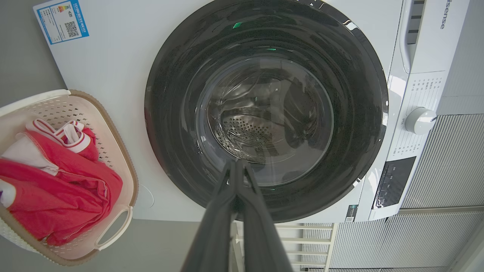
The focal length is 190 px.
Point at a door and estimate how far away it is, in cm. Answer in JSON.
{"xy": [174, 113], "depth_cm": 35.0}
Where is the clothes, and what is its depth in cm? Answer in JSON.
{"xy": [57, 185], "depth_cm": 28.8}
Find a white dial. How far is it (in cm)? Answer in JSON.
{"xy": [421, 121], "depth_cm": 32.6}
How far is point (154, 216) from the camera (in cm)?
53.4
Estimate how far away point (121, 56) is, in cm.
33.6
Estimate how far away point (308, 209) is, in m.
0.40
